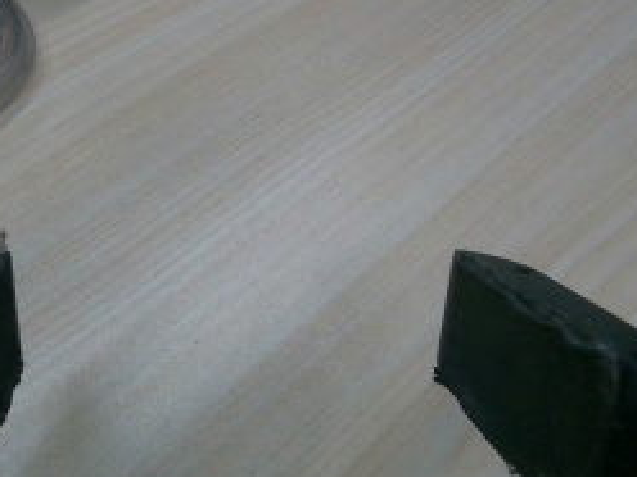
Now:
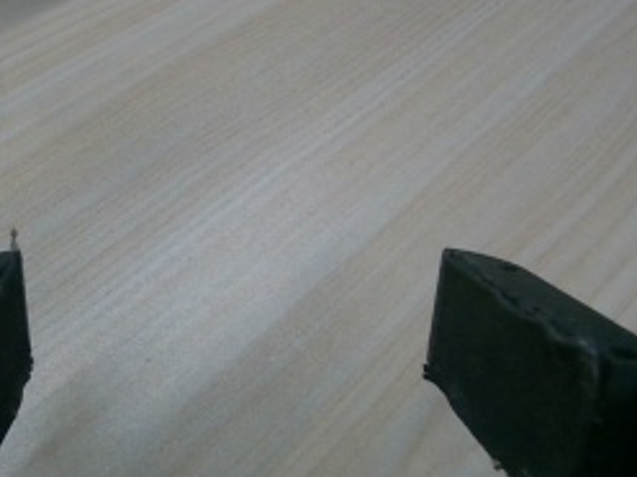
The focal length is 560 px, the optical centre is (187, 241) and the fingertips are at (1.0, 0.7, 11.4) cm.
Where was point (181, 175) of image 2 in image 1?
[228, 159]
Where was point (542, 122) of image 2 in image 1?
[603, 108]
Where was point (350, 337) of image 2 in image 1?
[382, 340]
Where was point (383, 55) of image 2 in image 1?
[436, 39]
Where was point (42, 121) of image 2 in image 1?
[91, 105]
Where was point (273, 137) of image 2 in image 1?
[321, 121]
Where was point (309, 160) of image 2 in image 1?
[358, 145]
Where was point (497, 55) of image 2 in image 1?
[555, 38]
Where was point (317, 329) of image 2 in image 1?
[346, 332]
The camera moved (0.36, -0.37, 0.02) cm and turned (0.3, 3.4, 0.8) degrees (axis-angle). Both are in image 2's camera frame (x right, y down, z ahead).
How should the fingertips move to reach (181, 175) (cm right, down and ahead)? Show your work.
Same point in image 1: (228, 159)
Lens distortion: small
Without the rotation = (228, 159) rotated by (-0.3, -3.4, -0.8) degrees = (194, 162)
Shift in x = 194 - 181 = 13 px
Pixels from centre = 194 - 187 = 7 px
Depth = (focal length * move right - pixels from centre * move ahead) / shift = (560 * 0.36 - 7 * 0.02) / 13 = (201.6 - 0.14) / 13 = 201.46 / 13 = 15.5 cm
Right of the camera = (x - centre x) * depth / focal length = (181 - 187) * 15.5 / 560 = -0.2 cm
Down from the camera = (y - centre y) * depth / focal length = (175 - 241) * 15.5 / 560 = -1.8 cm
From the fingertips = (right, down, depth) - fingertips = (-0.2, -1.8, 15.5) - (1.0, 0.7, 11.4) = (-1.2, -2.5, 4.1) cm
Between the fingers? no
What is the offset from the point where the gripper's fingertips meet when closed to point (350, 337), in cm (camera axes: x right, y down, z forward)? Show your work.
Same point in image 1: (382, 340)
Lens distortion: small
Without the rotation = (382, 340) rotated by (-0.3, -3.4, -0.8) degrees = (347, 339)
Shift in x = 347 - 350 = -3 px, too small to triangulate
Estimated depth ≈ 13.4 cm
Right of the camera = (x - centre x) * depth / focal length = (350 - 187) * 13.4 / 560 = 3.9 cm
Down from the camera = (y - centre y) * depth / focal length = (337 - 241) * 13.4 / 560 = 2.3 cm
From the fingertips = (right, down, depth) - fingertips = (3.9, 2.3, 13.4) - (1.0, 0.7, 11.4) = (2.9, 1.6, 2.0) cm
Between the fingers? no
